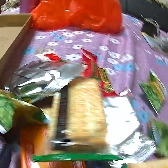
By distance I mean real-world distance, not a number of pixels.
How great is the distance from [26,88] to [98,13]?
0.906 feet

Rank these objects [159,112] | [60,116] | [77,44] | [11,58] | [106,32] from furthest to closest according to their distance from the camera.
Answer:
1. [106,32]
2. [77,44]
3. [11,58]
4. [159,112]
5. [60,116]

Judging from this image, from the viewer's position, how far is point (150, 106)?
0.640 ft

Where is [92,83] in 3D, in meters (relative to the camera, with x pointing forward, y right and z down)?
(0.142, 0.009, -0.001)

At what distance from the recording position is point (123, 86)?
20.5 centimetres

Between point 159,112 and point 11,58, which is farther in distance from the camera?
point 11,58

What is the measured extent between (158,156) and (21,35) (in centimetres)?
31.1

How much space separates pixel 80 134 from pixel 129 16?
0.622 metres

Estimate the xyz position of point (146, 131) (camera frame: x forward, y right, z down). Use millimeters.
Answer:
(160, 88, 56)

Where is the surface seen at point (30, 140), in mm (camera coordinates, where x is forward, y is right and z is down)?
(102, -45, 48)

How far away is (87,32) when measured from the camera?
0.322 metres

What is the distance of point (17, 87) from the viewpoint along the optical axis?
5.27 inches

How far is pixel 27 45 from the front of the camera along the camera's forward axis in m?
0.249

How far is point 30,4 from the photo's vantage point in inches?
14.06

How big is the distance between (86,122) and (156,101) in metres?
0.145

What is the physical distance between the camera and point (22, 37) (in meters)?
0.259

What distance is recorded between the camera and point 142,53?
305 mm

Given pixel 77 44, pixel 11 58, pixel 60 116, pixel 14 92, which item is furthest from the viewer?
pixel 77 44

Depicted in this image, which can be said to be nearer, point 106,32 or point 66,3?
point 66,3

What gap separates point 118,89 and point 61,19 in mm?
220

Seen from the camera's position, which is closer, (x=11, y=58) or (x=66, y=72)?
(x=66, y=72)

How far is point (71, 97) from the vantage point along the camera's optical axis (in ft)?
0.398

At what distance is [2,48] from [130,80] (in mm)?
245
